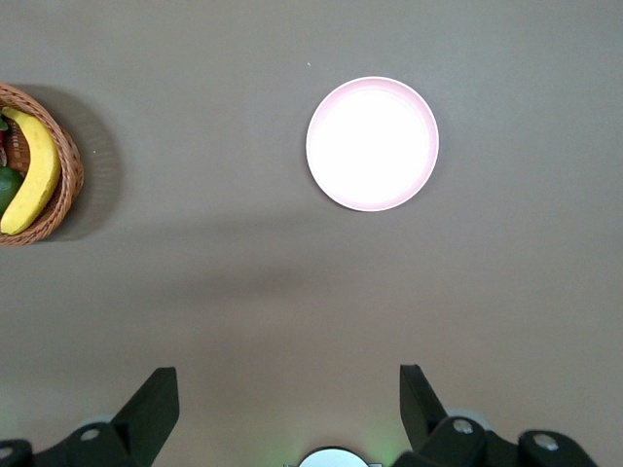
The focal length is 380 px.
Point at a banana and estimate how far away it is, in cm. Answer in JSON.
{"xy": [40, 184], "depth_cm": 56.5}
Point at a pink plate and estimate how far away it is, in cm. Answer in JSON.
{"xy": [373, 135], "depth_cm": 57.2}
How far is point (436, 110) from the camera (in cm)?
56.7
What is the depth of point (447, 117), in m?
0.568
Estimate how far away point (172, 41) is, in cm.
57.0
